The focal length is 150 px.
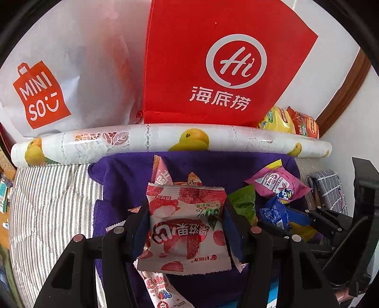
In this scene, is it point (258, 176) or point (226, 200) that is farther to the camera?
point (258, 176)

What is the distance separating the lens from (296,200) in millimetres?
221

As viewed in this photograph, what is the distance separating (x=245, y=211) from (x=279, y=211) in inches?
2.36

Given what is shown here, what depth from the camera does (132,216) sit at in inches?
3.57

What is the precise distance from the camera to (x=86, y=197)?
170 millimetres

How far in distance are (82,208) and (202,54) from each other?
0.253m

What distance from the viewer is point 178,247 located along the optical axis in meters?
0.091

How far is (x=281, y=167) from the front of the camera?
219mm

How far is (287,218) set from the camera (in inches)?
6.13

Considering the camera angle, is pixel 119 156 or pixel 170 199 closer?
pixel 170 199

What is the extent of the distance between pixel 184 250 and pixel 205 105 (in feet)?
0.634

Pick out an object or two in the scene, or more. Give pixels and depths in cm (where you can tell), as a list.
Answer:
- red bag (220, 59): 13.8 cm
- pink lychee packet (187, 220): 9.8 cm
- rolled fruit-print sheet (166, 141): 18.0 cm
- white bag (71, 71)
- striped bed cover (52, 201)

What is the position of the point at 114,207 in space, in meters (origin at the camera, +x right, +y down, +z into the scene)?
(-0.081, 0.049, 0.144)

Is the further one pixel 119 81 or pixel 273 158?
pixel 273 158

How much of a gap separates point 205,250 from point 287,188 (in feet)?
0.542

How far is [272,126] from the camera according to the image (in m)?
0.289

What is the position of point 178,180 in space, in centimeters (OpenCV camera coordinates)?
(-1.2, 2.2, 20.6)

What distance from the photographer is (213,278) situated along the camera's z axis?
146 mm
